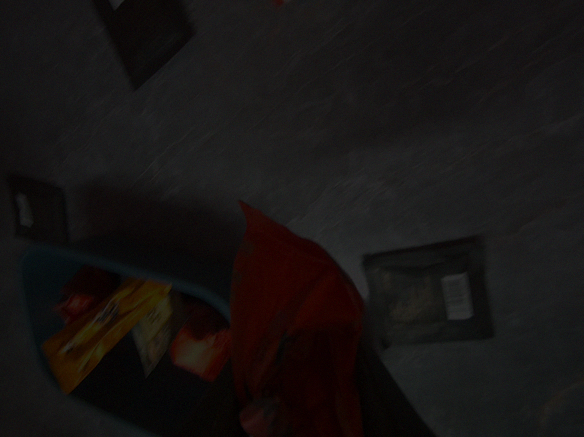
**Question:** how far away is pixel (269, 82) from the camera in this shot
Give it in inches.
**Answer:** 7.8

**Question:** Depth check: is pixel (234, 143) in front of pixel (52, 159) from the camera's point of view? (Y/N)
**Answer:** Y

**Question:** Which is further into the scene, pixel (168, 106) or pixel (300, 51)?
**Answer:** pixel (168, 106)

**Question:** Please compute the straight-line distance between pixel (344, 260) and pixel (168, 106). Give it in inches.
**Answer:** 8.2

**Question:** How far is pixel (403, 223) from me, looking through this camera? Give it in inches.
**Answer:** 7.6

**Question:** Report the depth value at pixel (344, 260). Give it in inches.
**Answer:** 8.5

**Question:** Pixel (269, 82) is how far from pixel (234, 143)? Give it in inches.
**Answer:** 2.2

